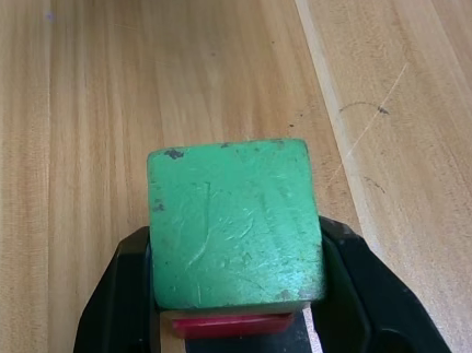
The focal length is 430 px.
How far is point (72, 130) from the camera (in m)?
0.218
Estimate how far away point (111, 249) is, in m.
0.192
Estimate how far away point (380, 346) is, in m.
0.080
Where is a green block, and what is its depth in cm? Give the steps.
Pixel: (236, 244)
Edges: (150, 234), (318, 222)
Span in pixels = √((318 - 150)² + (234 - 222)²) = 168 px
True span ≈ 4.0 cm
Distance = focal length · true span / span in pixels = 430 · 4.0 / 168 = 10.2 cm
